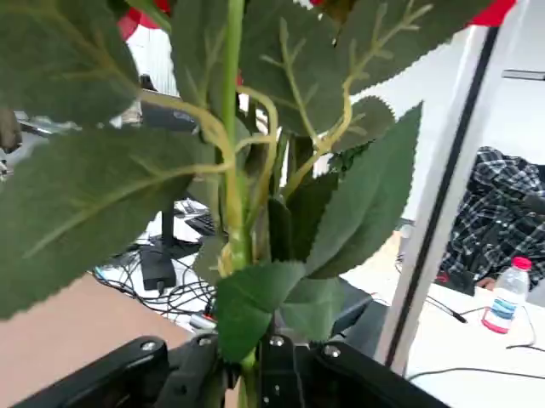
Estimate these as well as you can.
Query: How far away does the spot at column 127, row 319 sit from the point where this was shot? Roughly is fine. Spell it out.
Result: Twenty-nine inches
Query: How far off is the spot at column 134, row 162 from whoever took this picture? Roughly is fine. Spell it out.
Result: Three inches
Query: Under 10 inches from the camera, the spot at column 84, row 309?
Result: No
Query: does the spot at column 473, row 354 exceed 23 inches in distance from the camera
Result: Yes
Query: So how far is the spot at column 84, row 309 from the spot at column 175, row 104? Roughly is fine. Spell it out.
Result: Thirty-two inches
